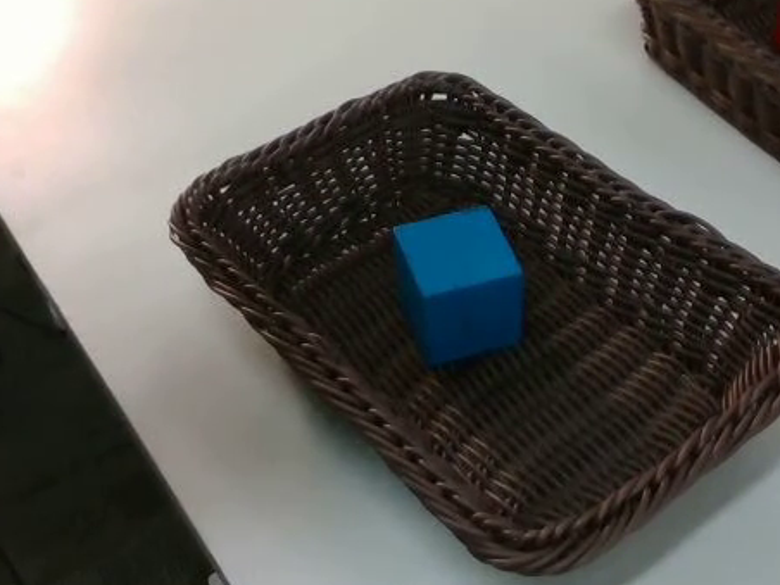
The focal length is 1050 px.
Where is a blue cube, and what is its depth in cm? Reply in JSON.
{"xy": [459, 282], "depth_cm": 47.5}
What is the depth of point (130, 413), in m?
0.513
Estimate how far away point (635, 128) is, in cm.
65.0
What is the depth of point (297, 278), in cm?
56.1
